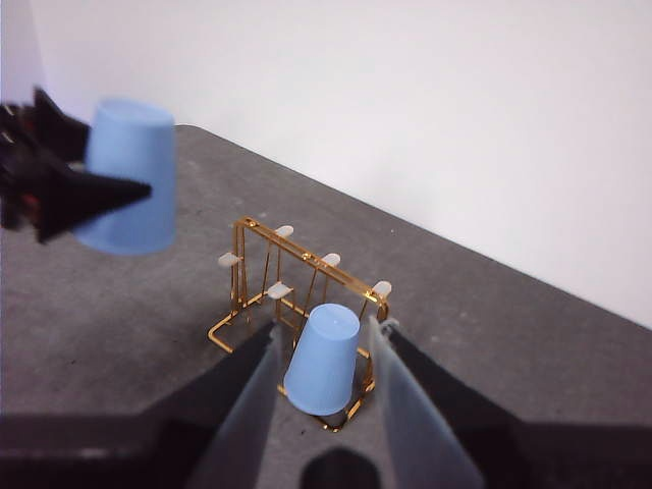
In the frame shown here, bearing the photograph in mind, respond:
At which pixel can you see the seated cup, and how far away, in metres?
(324, 357), 0.481 metres

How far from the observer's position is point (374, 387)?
0.60 metres

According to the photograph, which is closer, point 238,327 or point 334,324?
point 334,324

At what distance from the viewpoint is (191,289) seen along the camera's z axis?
0.70m

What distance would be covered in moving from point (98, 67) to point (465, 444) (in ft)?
4.49

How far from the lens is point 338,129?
37.00 inches

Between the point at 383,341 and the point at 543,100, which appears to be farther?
the point at 543,100

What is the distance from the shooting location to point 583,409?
62.4 cm

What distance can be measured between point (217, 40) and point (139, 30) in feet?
0.73

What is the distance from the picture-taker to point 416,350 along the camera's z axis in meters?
0.11

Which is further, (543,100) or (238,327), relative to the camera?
(543,100)

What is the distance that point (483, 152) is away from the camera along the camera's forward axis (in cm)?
80.4

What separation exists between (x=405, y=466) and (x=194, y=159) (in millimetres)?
999

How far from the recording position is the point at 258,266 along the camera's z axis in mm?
765

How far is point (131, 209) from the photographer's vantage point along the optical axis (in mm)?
365

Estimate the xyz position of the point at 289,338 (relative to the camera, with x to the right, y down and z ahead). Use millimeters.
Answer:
(-63, 136, 651)

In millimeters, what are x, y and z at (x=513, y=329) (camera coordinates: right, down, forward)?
(285, 137, 730)

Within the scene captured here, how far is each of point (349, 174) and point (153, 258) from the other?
1.427 ft
